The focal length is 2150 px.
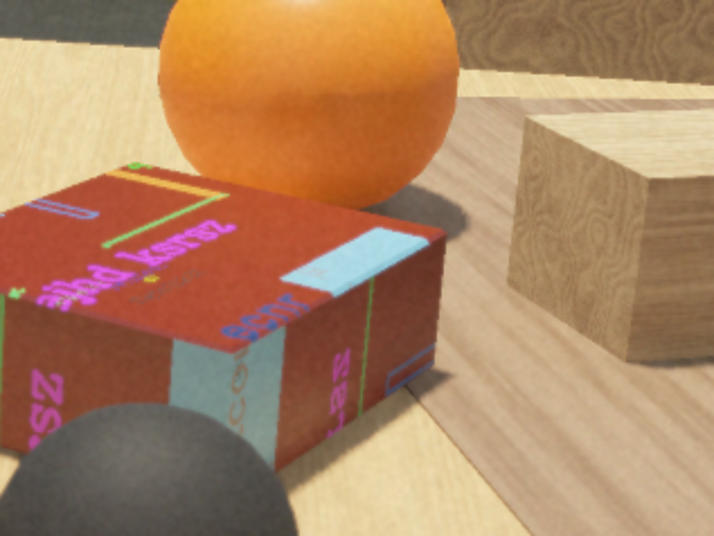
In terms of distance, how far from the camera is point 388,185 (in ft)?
1.661

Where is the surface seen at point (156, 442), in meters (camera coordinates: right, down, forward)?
(-0.026, 0.022, 0.277)

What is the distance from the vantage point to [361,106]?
19.19 inches

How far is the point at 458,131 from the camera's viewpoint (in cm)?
61.6

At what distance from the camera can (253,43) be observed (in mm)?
486

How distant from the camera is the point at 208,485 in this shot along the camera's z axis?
0.275 metres

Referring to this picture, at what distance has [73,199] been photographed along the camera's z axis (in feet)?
1.373

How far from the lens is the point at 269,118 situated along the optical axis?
48.7 centimetres

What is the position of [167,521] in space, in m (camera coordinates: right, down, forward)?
(-0.024, 0.032, 0.270)

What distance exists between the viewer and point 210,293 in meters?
0.372

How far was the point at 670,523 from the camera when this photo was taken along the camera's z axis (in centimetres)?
36.9
